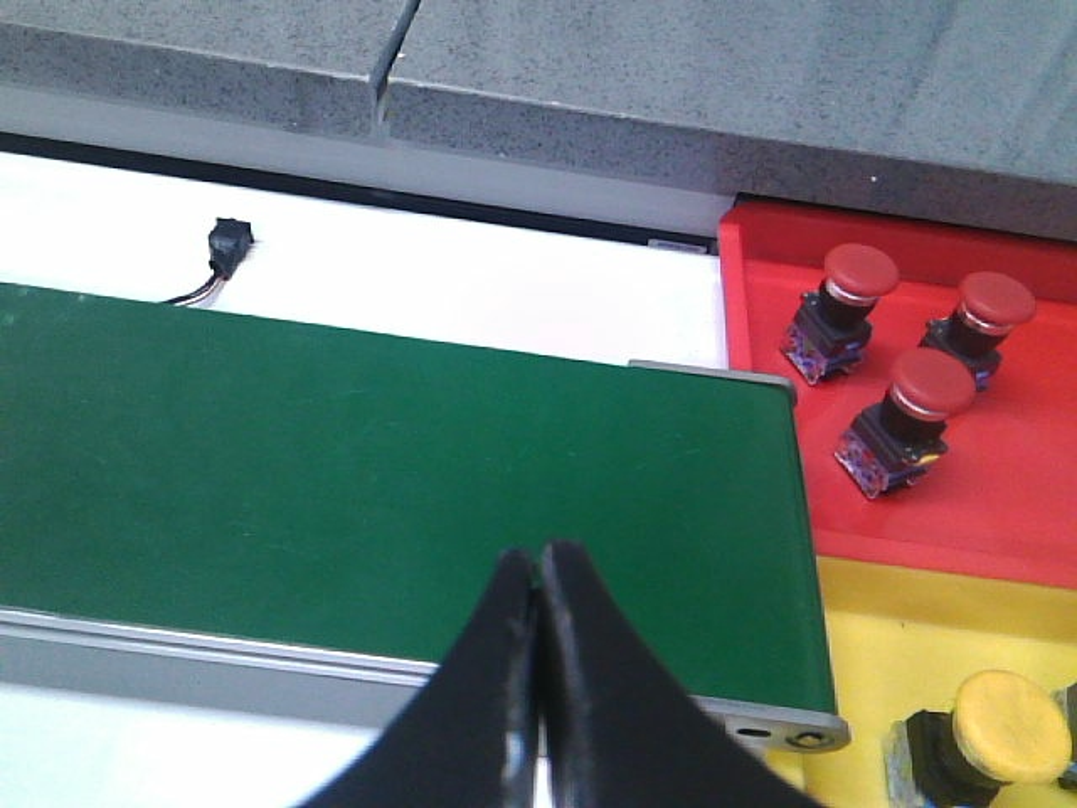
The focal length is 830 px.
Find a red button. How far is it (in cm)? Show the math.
Position in the image: (862, 270)
Opposite edges: (825, 270), (897, 270)
Span in pixels = 897 - 825 = 72 px
Real span ≈ 3.6 cm
Distance = focal length × real span / span in pixels = 830 × 3.6 / 72 = 41.5 cm
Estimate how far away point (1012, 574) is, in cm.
37.0
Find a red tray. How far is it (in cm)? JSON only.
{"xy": [993, 514], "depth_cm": 42.6}
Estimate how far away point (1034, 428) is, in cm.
46.7
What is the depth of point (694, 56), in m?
0.52
